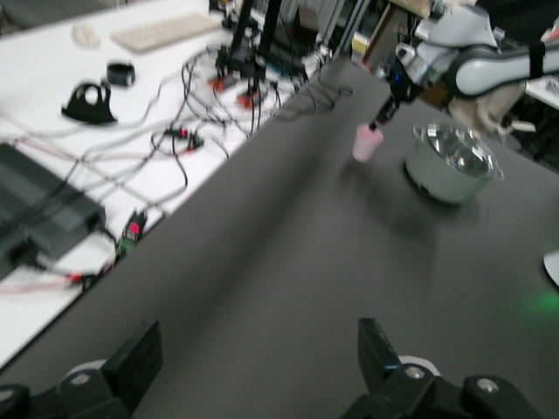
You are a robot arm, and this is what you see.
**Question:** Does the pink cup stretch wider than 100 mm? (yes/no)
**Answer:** no

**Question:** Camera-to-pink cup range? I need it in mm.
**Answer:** 970

